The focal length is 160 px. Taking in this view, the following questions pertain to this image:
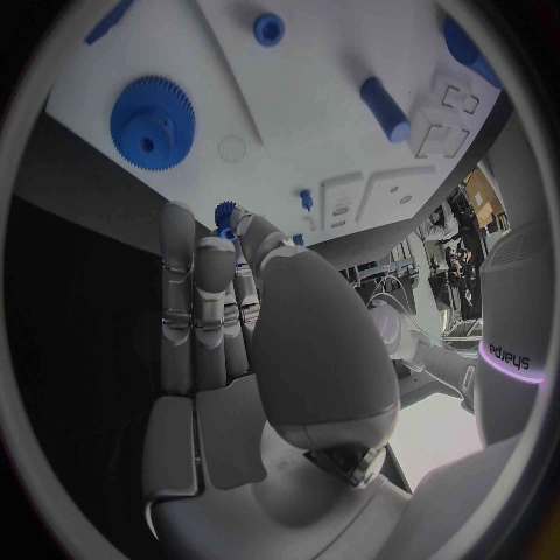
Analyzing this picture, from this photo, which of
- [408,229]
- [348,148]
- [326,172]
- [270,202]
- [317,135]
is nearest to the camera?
[317,135]

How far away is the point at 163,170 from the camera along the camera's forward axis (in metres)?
0.103

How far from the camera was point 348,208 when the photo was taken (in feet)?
0.683

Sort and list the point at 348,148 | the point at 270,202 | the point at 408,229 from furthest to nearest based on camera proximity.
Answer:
the point at 408,229, the point at 270,202, the point at 348,148

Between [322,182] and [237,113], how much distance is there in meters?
0.114

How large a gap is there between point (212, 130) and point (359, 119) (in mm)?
107

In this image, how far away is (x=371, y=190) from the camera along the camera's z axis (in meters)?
0.171

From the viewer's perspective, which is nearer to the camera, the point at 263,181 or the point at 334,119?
the point at 334,119

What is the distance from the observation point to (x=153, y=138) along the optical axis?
0.202ft

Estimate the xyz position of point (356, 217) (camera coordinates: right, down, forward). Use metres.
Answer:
(0.143, -0.088, 0.249)

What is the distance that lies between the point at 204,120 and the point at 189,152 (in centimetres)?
2.7

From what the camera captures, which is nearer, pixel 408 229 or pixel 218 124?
pixel 218 124

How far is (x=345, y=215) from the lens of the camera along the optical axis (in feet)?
0.737

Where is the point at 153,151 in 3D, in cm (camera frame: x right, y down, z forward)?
(-7.7, -6.5, 6.8)

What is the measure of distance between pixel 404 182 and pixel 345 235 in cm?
16.4

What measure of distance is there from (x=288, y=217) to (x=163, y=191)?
16.3 centimetres

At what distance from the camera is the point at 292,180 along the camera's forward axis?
155 millimetres

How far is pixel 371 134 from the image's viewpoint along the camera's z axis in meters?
0.103

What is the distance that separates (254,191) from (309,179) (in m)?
0.061

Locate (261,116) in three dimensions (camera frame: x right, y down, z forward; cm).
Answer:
(-0.9, -8.4, 7.9)

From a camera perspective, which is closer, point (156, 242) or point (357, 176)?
point (357, 176)

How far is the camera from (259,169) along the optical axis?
0.440 ft

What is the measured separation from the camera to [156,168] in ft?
0.270
